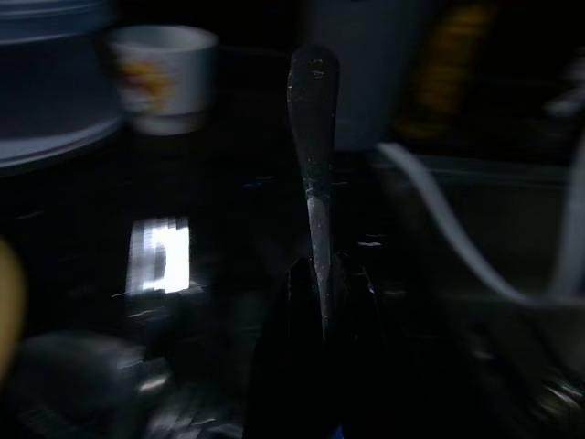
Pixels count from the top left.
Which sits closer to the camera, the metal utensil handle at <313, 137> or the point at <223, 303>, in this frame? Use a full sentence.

Measured from the camera, the closer of the metal utensil handle at <313, 137> and the point at <223, 303> is the metal utensil handle at <313, 137>.

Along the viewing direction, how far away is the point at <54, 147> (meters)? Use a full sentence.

The point at <54, 147> sits 0.305 m from the camera.

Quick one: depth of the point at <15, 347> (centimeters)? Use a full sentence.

Relative to the camera, the point at <15, 347> sits at a depth of 17.7 cm.

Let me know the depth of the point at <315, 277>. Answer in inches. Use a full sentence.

The point at <315, 277> appears at a camera distance of 3.6 in.

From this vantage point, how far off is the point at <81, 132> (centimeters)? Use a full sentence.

Measured from the camera, the point at <81, 132> is 32.7 cm away.

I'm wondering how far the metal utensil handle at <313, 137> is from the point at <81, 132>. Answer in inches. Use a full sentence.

The vector from the point at <81, 132> to the metal utensil handle at <313, 137> has a length of 11.5 in.

